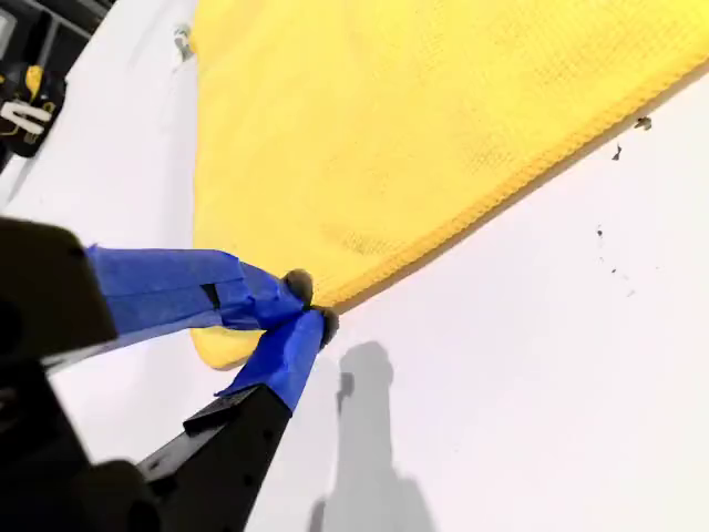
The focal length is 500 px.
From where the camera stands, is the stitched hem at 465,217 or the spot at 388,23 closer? The stitched hem at 465,217, by the look of it.
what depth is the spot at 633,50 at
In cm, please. The depth is 12 cm.
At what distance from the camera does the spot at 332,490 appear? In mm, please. 151 mm from the camera.
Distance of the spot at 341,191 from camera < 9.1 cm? Nope
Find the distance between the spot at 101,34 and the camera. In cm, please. Close to 51 cm.
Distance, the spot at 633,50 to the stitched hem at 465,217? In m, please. They're about 0.06 m apart.
